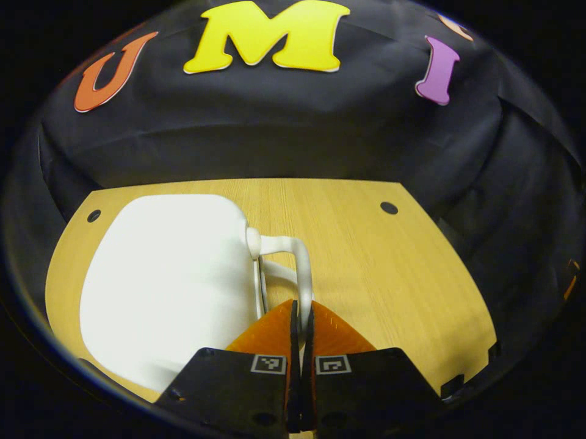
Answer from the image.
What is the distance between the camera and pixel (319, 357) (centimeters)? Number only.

6.5

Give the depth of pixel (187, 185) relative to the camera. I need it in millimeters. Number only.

473

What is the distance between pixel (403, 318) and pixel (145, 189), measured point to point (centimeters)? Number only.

72.2

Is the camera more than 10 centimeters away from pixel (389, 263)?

yes

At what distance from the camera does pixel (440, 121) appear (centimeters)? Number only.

36.3

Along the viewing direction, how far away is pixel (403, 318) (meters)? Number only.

0.260

